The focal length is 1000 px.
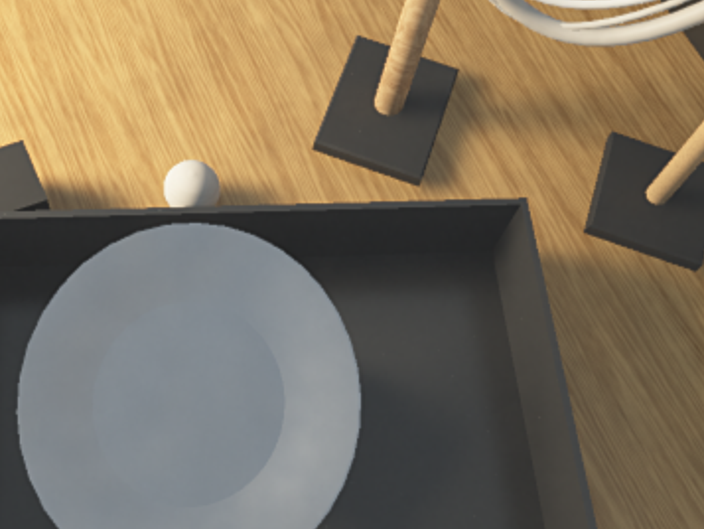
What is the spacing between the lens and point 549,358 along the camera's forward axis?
0.689 m

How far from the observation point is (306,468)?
2.154ft

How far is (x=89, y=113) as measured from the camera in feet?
2.620

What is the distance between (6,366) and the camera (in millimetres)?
690

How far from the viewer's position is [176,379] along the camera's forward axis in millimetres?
627

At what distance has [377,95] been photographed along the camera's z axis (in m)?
0.817

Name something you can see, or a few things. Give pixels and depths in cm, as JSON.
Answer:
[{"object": "ball", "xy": [192, 184], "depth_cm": 73.7}, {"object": "plate", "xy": [188, 407], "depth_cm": 62.9}]

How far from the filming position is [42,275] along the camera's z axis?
72.6 centimetres

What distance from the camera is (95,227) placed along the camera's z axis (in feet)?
2.261

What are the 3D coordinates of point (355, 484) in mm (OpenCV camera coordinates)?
(3, 153, 694)
